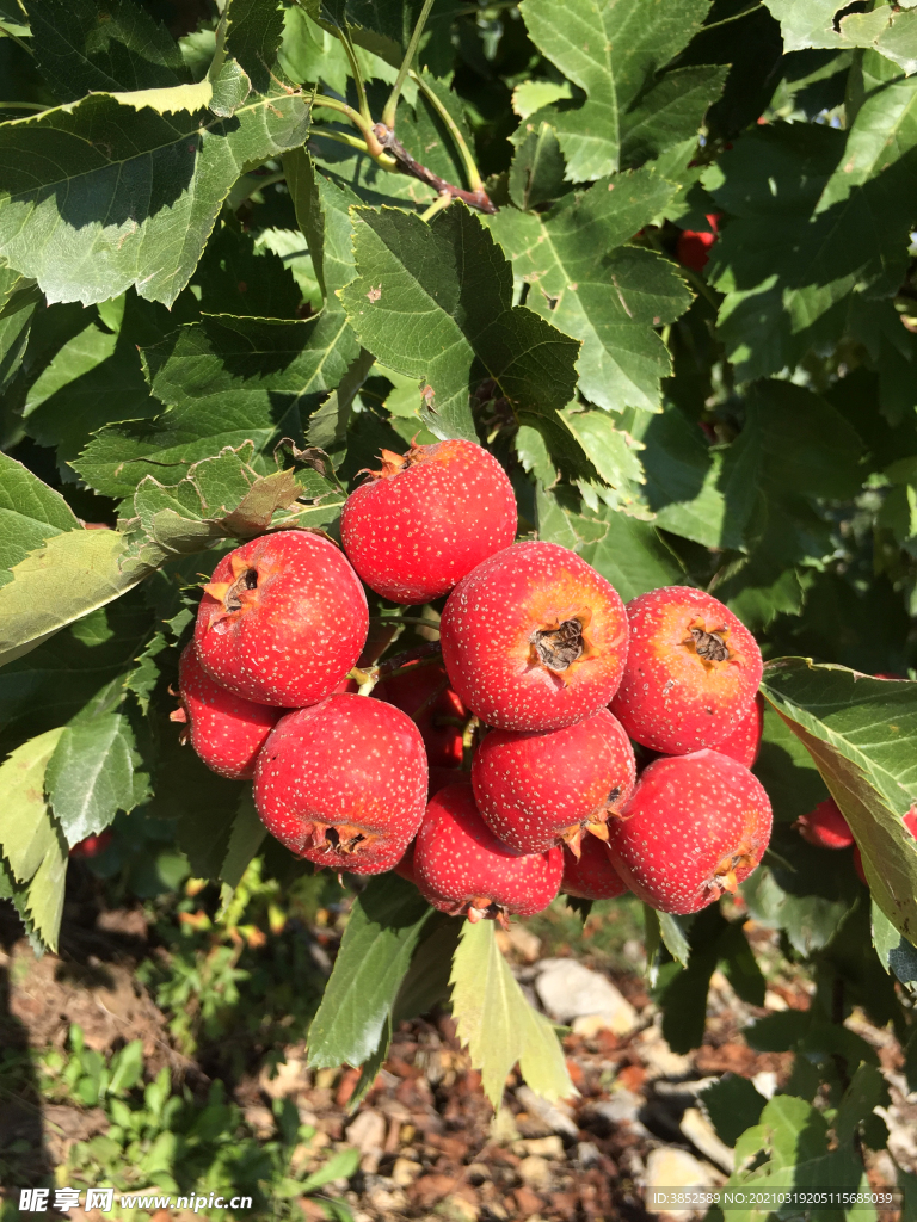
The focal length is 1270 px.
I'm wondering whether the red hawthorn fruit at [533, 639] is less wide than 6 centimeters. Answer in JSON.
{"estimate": true}
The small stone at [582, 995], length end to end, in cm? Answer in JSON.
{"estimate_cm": 4.5}
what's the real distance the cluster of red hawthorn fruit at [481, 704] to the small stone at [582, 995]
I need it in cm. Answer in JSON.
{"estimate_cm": 40.1}
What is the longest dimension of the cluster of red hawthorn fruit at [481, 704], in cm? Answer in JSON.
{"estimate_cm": 7.7}
